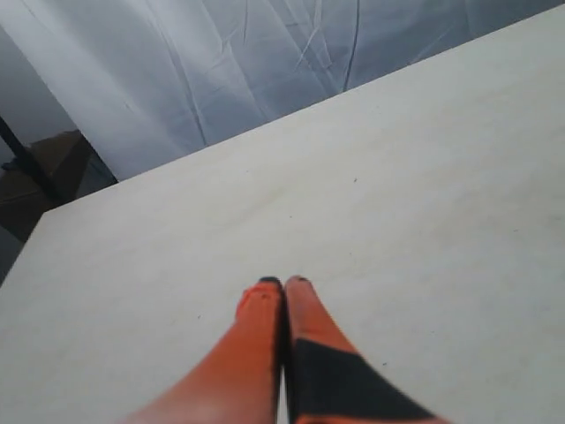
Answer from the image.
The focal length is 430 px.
> Along the optical axis, what's the offset from the surface at (451, 291) to the surface at (309, 262)? Answer in millimeters. Leave out the unit.
77
> Not the pixel distance, the real one: how far is the surface at (451, 291) from the surface at (55, 372)? Answer in millimeters. Leave out the unit.
367
> Please report the distance between the lens and the surface at (55, 372). Answer in millimeters. Leave out the unit.
417
> Straight-line distance, the surface at (309, 262) to the surface at (270, 319)? Answer in millimeters. Leave out the unit.
321
